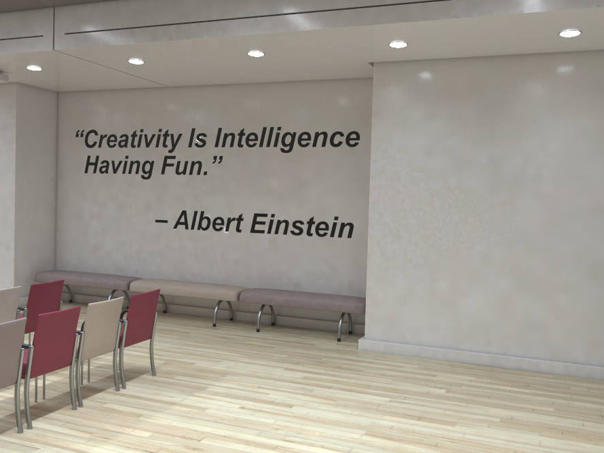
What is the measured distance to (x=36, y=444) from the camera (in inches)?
174

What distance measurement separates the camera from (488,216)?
22.3 ft

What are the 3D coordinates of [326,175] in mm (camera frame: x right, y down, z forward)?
(349, -715, 8440)

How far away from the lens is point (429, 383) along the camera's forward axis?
20.0 ft

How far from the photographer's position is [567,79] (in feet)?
21.2

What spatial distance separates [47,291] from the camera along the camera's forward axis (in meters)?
6.32

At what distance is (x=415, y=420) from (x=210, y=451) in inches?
69.2

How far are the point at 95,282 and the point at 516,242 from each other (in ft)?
20.3

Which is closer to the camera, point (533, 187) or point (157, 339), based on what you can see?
point (533, 187)

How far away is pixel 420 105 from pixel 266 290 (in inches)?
129

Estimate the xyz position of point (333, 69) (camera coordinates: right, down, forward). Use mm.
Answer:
(405, -2010, 7688)

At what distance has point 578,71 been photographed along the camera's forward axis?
640 centimetres

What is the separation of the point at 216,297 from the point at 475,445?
15.5 feet

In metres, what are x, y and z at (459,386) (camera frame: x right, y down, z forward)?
(1.58, 1.60, 6.01)

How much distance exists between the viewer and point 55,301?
649 cm

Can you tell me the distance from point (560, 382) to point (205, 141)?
5.86m

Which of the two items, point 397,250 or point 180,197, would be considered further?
point 180,197

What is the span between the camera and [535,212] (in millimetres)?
6616

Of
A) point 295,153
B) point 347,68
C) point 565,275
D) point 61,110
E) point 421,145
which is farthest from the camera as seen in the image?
point 61,110

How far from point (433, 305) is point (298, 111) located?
11.1 feet

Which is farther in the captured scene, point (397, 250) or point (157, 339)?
point (157, 339)

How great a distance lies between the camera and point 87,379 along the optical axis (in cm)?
595

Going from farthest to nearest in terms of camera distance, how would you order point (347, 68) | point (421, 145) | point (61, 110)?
1. point (61, 110)
2. point (347, 68)
3. point (421, 145)
